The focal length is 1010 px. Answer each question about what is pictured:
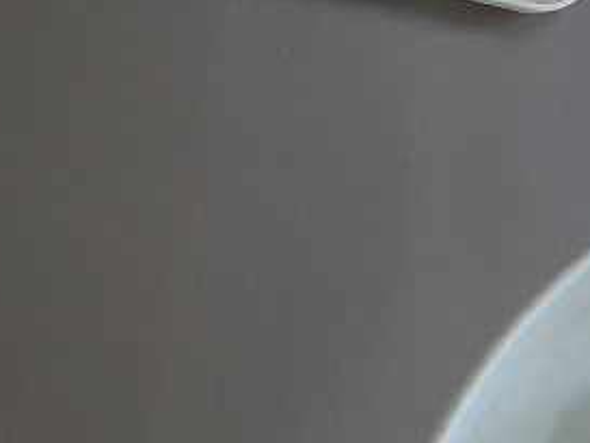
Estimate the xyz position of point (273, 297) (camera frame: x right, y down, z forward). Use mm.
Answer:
(-8, 29, 379)

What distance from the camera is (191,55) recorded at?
1.251 feet

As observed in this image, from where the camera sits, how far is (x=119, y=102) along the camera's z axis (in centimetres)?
36.9

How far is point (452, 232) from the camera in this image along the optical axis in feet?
1.34

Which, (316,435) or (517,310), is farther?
(517,310)

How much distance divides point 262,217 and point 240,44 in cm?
6.8

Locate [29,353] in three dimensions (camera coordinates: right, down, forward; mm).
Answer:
(-92, 45, 344)

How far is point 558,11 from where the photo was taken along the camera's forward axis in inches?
17.50

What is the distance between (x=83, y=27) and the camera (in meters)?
0.37

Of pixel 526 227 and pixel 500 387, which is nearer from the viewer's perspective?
pixel 500 387

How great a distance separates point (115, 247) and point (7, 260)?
3.8 cm

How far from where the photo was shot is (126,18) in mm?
374

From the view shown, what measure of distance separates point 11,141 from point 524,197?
209 mm

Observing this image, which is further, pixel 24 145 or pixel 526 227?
pixel 526 227

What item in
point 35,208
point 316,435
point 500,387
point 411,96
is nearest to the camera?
point 500,387

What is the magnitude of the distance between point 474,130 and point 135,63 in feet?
0.47

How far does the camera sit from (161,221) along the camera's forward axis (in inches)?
14.47

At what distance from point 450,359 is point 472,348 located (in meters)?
0.01

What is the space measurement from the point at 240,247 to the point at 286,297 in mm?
26

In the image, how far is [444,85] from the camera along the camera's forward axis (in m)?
0.42

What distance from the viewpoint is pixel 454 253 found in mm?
409

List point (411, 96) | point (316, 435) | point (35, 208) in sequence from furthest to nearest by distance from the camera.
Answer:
point (411, 96) → point (316, 435) → point (35, 208)

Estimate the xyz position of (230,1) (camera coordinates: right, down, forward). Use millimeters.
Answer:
(-25, -85, 390)
